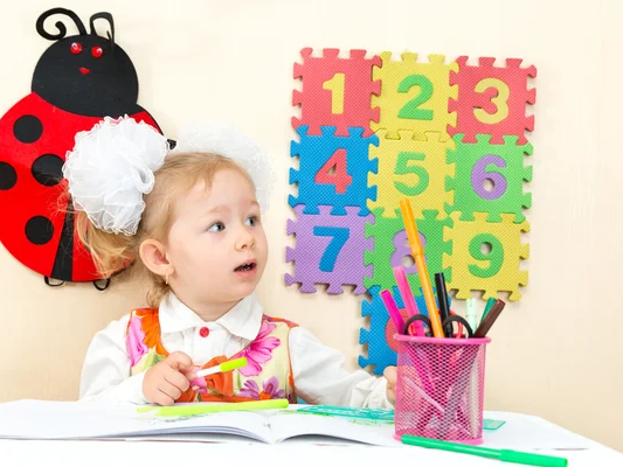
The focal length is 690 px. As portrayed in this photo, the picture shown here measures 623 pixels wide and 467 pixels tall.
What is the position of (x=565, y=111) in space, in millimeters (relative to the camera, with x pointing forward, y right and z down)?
(1263, 461, -222)

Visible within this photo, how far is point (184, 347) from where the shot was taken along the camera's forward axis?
109 cm

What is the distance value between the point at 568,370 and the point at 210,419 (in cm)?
74

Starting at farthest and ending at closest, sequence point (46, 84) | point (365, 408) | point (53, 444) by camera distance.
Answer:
point (46, 84), point (365, 408), point (53, 444)

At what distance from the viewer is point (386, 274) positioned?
1.20m

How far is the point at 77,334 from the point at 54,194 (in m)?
0.24

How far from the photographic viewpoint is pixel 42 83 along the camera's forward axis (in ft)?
3.91

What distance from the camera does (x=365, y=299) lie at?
3.97 ft

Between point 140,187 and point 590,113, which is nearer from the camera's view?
point 140,187

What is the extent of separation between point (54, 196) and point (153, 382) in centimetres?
42

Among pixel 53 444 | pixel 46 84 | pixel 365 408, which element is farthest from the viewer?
pixel 46 84

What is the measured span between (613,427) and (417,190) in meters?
0.54

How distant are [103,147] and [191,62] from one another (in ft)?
0.94

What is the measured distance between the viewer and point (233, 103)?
48.5 inches

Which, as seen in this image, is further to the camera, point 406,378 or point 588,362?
point 588,362

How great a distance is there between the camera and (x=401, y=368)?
80cm

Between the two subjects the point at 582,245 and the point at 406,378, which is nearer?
the point at 406,378

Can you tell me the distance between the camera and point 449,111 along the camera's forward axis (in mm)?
1225

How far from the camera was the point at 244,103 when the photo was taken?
1.23 m

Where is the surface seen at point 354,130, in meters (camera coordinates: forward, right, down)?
(1.21, 0.08, -0.18)

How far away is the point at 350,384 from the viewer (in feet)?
3.57

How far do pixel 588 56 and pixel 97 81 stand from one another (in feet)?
2.89

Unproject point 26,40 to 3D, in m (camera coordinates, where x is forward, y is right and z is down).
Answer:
(1.21, -0.50, -0.34)
